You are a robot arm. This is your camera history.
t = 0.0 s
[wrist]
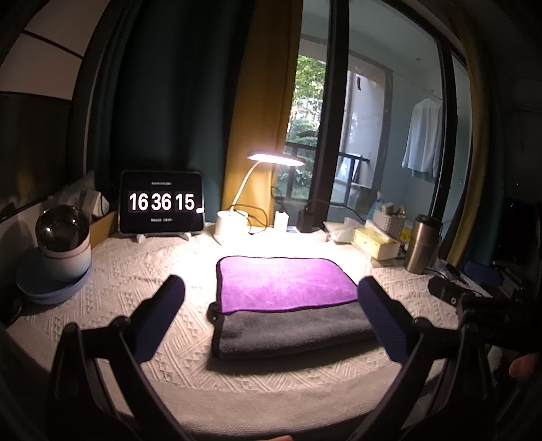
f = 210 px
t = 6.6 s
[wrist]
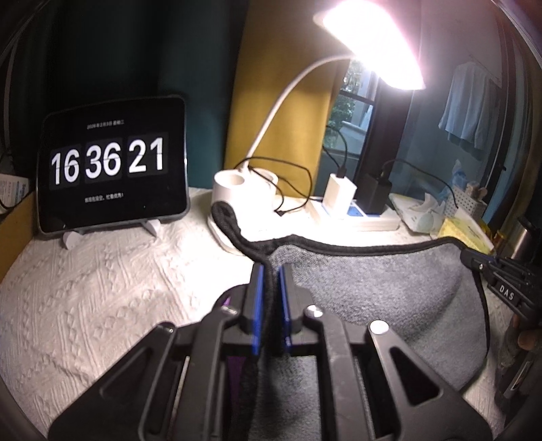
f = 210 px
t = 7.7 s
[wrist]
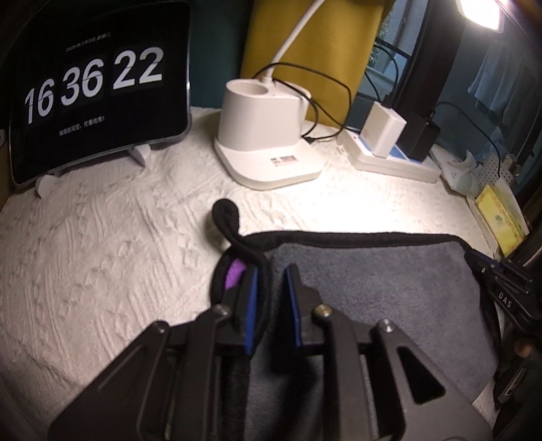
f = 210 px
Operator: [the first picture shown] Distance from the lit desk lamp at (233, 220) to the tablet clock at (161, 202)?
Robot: 8.4 in
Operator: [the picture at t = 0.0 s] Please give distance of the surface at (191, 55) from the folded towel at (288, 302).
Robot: 27.2 in
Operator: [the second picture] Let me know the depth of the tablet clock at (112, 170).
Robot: 8.5 in
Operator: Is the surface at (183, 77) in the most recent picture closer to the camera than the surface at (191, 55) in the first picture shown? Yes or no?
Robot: yes
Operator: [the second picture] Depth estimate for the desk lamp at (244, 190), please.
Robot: 10.1 in
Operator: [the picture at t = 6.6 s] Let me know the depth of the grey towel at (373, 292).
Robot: 5.0 in
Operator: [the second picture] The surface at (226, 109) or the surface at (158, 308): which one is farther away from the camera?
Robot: the surface at (226, 109)
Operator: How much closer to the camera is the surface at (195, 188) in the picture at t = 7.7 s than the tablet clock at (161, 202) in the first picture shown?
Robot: 14.2 in
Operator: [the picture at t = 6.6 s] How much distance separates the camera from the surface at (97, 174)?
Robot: 8.1 in
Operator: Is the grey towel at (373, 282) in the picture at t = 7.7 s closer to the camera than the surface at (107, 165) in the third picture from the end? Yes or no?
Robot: yes
